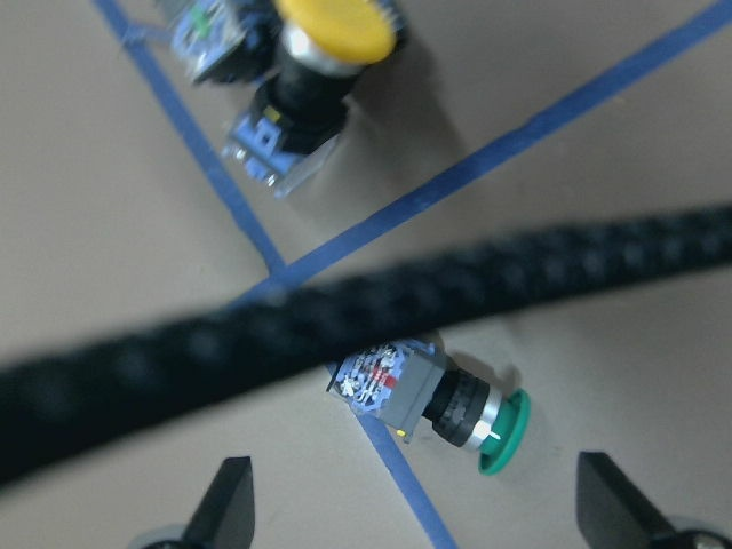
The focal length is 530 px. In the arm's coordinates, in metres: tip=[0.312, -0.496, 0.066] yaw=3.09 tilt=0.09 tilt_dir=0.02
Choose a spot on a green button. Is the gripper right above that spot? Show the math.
Green button: at (439, 399)
Spot straight below the gripper: (413, 405)
Error right in the picture: about 0.010 m
Error up in the picture: about 0.002 m
Picture right, in the arm's axes = (cos(yaw), sin(yaw)) = (cos(3.09), sin(3.09)) = (-0.999, 0.052)
Picture up, in the arm's axes = (-sin(yaw), cos(yaw)) = (-0.052, -0.999)
Move = error right * picture right + error up * picture up = 0.010 * (-0.999, 0.052) + 0.002 * (-0.052, -0.999) = (-0.010, -0.001) m
Target = tip + move = (0.312, -0.496) + (-0.010, -0.001) = (0.302, -0.497) m
Distance to move = sqrt((-0.010)^2 + (-0.001)^2) = 0.010 m
Lined up (within 0.02 m)? 0.010 < 0.02, so yes
